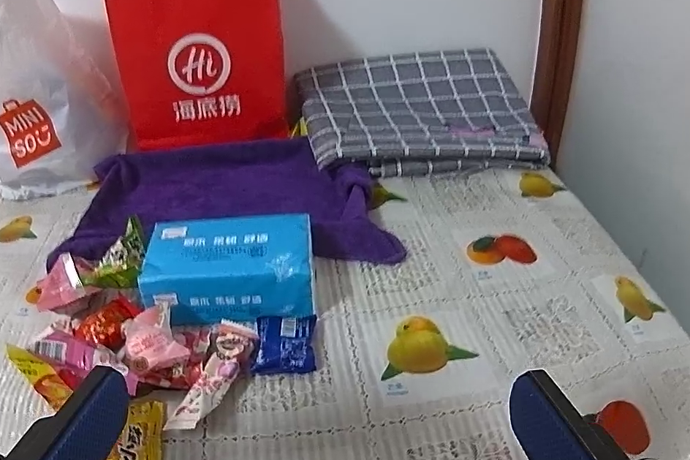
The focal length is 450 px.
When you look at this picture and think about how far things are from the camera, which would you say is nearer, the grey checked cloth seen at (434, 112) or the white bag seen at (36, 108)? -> The white bag
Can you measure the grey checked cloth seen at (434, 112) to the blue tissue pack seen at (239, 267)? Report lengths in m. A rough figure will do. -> Around 0.41 meters
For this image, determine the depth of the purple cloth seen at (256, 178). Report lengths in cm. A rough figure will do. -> Around 60 centimeters
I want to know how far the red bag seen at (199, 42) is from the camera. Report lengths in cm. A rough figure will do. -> Around 53 centimeters
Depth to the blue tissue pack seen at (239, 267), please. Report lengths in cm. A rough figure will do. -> Around 38 centimeters
